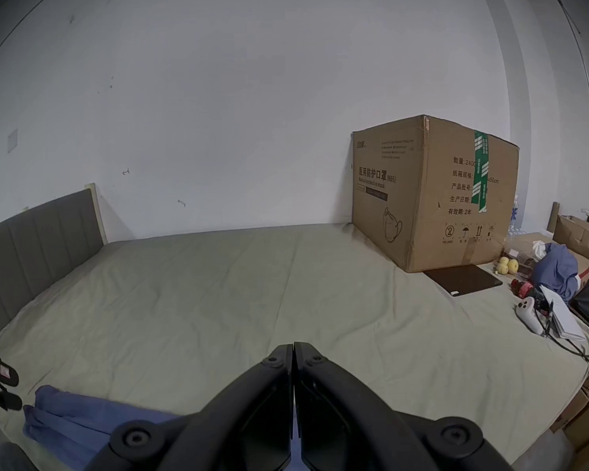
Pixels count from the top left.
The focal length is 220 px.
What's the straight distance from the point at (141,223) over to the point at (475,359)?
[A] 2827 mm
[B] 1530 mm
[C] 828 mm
B
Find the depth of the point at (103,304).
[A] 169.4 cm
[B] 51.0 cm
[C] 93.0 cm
B
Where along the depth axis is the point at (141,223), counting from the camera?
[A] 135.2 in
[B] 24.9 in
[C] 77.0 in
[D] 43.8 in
D
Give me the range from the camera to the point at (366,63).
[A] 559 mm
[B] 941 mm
B
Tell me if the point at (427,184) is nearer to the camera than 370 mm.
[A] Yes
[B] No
B
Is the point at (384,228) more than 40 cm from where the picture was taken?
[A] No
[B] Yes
B
